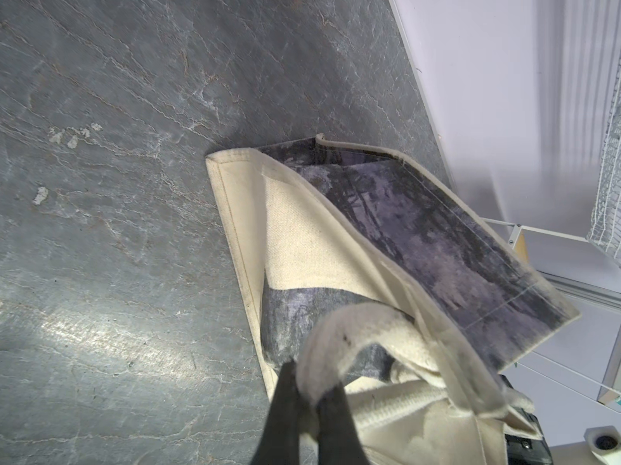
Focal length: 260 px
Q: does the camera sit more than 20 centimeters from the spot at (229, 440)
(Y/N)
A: Y
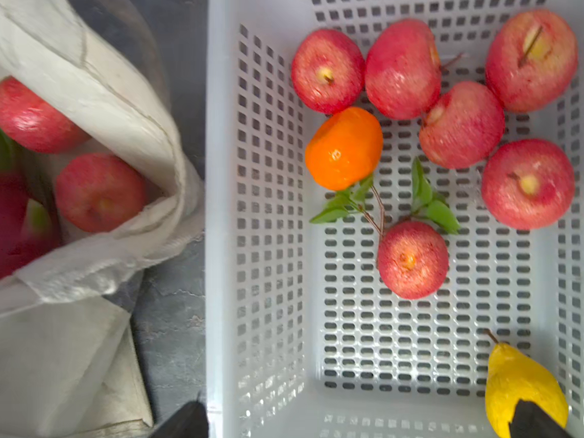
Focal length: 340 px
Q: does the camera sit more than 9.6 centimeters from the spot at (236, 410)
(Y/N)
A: Y
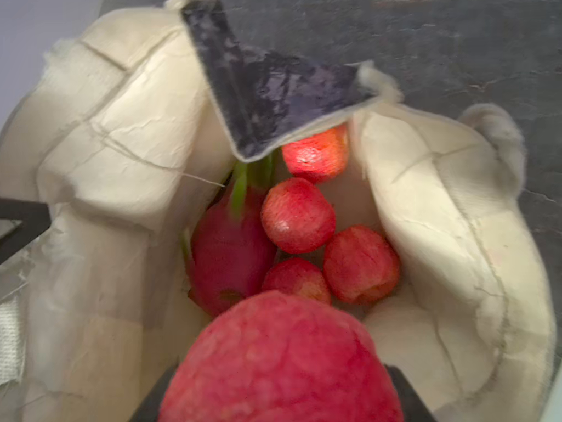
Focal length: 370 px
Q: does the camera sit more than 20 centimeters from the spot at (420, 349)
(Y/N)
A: Y
